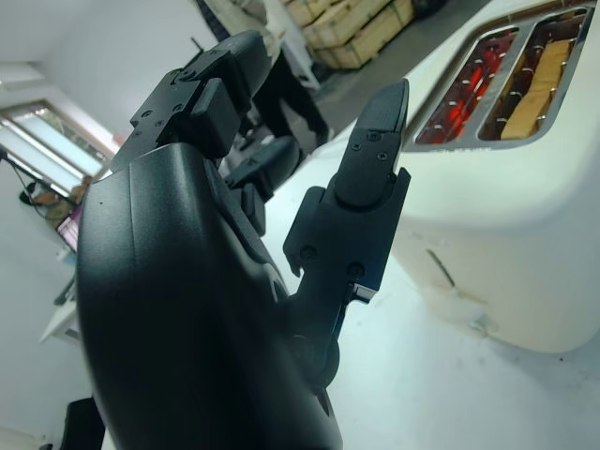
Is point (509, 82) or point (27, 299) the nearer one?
point (509, 82)
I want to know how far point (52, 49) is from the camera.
3.20 metres
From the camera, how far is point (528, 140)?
0.13 metres
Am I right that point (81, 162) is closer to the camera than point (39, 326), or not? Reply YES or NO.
NO
